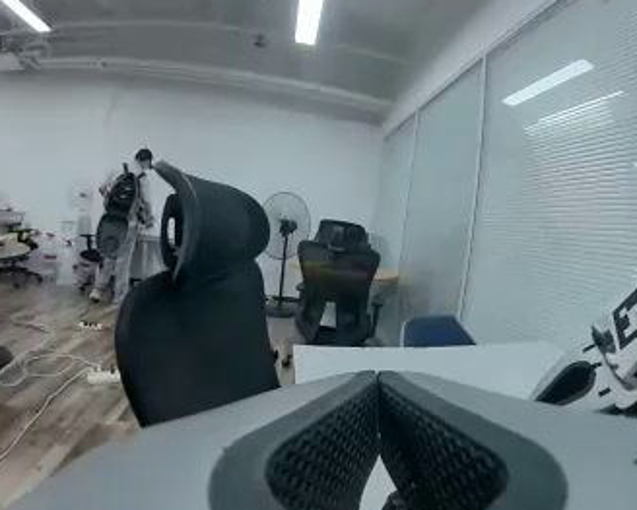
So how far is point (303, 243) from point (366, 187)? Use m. 2.264
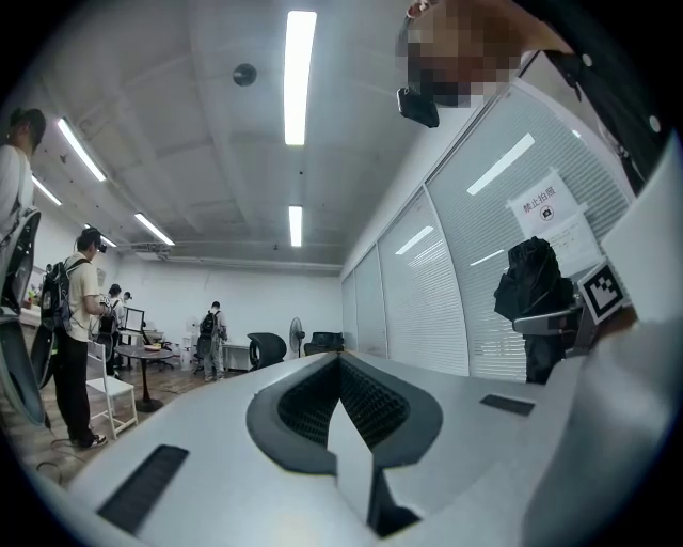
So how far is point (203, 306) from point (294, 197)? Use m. 3.518
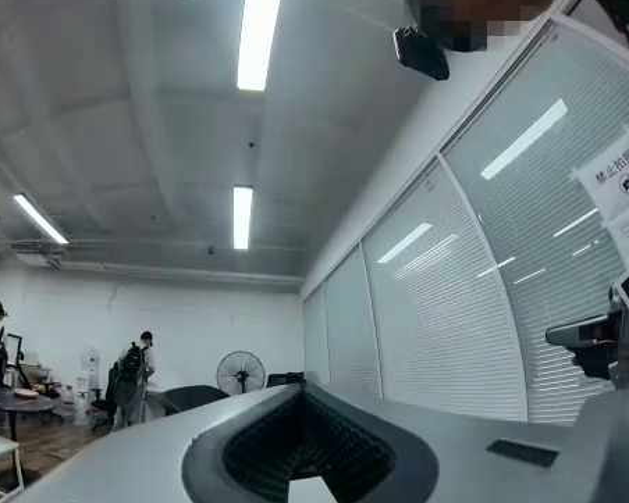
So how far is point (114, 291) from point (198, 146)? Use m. 3.070
